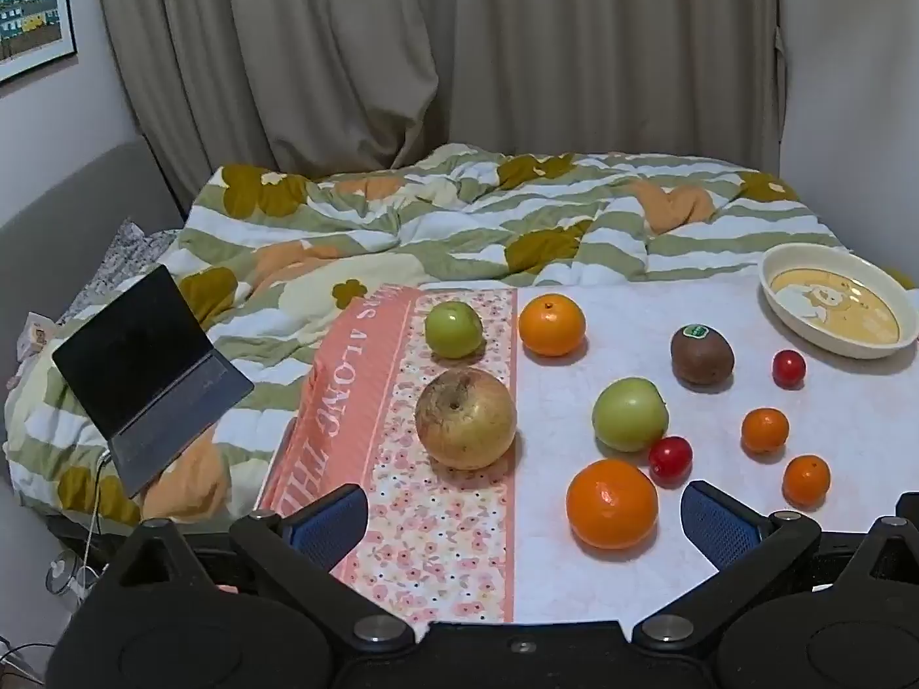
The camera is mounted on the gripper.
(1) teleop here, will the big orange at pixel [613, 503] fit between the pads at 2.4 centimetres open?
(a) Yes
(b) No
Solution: (b)
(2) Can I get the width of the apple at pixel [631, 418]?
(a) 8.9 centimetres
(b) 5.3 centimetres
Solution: (b)
